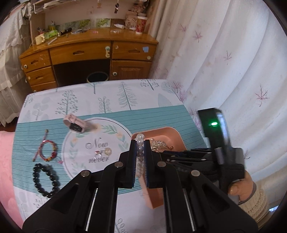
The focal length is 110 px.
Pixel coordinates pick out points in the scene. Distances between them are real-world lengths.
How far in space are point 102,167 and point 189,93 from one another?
50.6 cm

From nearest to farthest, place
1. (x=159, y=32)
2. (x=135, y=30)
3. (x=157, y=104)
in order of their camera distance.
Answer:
(x=157, y=104) < (x=159, y=32) < (x=135, y=30)

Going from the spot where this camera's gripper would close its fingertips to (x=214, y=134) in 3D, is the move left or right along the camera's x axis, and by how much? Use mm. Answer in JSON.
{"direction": "right", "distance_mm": 95}

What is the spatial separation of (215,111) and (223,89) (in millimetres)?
336

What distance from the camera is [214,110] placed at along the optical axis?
4.76 inches

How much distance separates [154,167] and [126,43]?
31.78 inches

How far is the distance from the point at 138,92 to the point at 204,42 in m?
0.401

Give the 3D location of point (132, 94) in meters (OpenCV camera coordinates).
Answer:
(-0.032, -0.067, 0.395)

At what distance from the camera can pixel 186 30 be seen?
1.370ft

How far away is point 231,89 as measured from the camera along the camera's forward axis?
30.0 cm

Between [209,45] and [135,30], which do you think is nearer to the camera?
[209,45]

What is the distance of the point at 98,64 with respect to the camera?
749 mm

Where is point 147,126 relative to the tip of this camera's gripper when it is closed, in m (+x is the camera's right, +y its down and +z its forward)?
(0.021, 0.006, 0.193)

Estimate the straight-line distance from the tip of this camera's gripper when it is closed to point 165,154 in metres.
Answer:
0.111

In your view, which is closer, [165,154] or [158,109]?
[165,154]

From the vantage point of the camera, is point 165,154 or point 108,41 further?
point 108,41

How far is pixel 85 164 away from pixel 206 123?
0.868ft

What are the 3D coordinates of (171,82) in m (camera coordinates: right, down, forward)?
(0.195, -0.196, 0.672)

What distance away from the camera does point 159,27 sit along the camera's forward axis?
745mm

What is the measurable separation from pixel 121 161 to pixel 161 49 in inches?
33.18

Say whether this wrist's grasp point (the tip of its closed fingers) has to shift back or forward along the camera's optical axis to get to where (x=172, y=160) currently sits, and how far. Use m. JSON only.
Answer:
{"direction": "forward", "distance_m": 0.041}

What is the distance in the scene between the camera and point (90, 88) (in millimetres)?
373

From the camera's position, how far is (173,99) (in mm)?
426

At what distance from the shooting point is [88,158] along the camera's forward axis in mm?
231

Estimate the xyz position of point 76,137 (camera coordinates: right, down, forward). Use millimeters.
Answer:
(-174, 67, 254)

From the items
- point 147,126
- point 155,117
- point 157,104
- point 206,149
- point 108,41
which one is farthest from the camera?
point 108,41

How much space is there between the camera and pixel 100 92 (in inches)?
14.58
